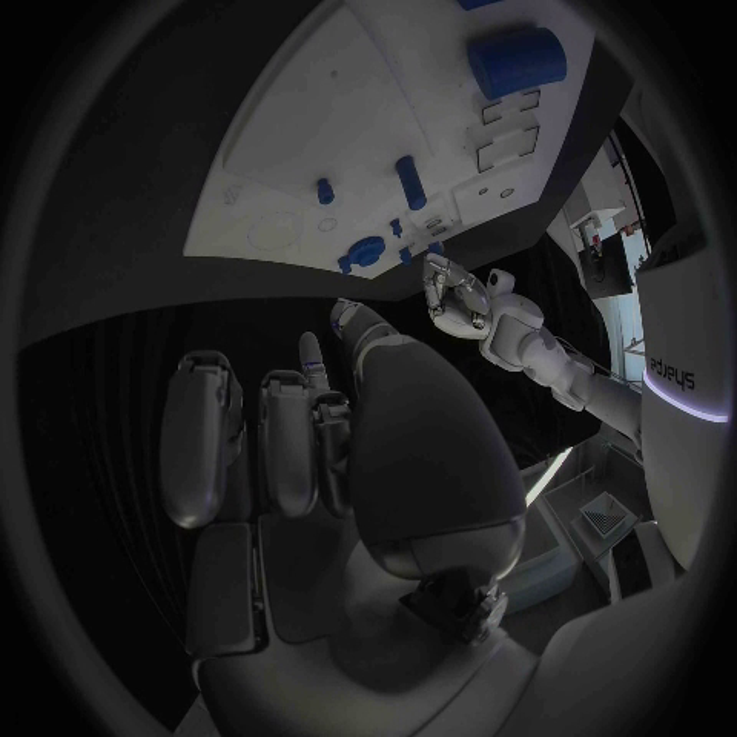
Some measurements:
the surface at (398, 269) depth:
48.0 centimetres
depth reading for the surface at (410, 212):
24.1 centimetres
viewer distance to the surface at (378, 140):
11.7 centimetres
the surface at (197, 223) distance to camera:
13.1 centimetres
